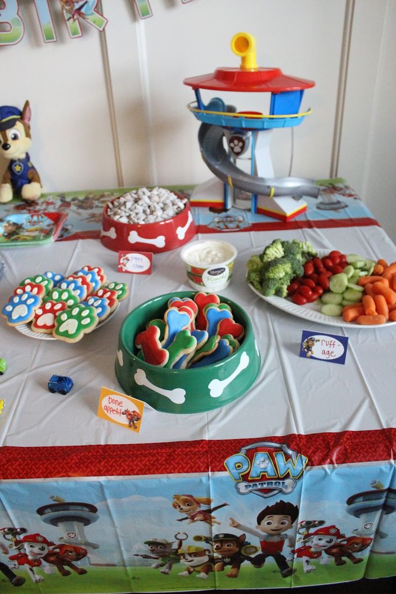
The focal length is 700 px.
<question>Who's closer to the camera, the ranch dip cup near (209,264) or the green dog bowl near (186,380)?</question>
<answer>The green dog bowl.</answer>
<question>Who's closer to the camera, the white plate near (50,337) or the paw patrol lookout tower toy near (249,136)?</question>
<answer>The white plate.</answer>
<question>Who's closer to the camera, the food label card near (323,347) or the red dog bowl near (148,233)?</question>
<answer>The food label card.</answer>
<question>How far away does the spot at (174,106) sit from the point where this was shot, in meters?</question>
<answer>1.843 meters.</answer>
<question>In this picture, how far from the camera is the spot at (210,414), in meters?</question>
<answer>1.102 meters.</answer>
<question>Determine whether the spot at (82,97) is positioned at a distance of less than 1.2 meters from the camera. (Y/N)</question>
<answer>N.</answer>
